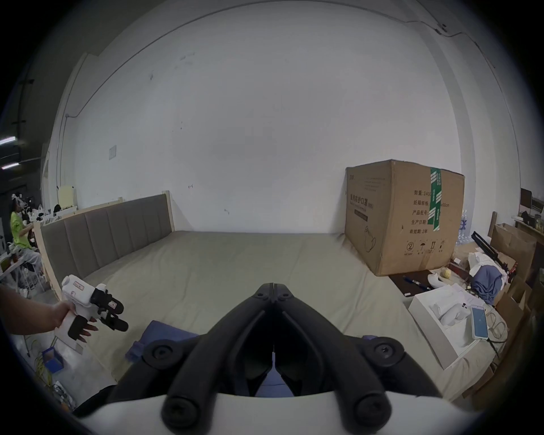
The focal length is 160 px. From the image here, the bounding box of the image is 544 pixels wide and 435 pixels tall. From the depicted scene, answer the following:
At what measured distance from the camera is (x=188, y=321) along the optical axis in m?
0.386

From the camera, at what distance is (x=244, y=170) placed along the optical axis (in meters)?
1.168

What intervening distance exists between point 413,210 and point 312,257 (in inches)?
21.17

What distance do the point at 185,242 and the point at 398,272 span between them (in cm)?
129.8

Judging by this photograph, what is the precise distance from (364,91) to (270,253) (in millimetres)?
1389

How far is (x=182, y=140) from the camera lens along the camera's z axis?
117.3 centimetres

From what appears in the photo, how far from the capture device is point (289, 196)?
1.166 m

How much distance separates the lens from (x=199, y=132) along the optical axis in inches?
44.85

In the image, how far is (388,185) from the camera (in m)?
0.516

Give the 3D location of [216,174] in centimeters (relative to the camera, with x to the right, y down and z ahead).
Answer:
(-43.6, -34.1, 120.5)

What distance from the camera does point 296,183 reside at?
113.7 cm

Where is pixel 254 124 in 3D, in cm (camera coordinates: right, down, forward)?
(-13.3, -69.6, 107.5)

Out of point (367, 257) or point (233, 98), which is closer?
point (367, 257)

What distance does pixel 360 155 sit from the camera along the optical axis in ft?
3.326

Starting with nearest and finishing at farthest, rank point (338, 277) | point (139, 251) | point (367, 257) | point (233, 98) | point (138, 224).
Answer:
point (338, 277) → point (367, 257) → point (139, 251) → point (138, 224) → point (233, 98)

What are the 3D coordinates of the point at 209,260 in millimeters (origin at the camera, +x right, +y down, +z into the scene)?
(-329, 224, 794)

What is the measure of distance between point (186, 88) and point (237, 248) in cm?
151.0

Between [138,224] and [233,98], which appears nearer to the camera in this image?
[138,224]

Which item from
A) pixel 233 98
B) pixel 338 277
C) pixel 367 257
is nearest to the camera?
pixel 338 277

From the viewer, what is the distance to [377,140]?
95.8cm

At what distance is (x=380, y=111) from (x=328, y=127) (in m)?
0.486

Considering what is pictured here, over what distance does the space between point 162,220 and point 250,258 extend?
95.0 cm

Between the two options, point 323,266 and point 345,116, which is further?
point 345,116
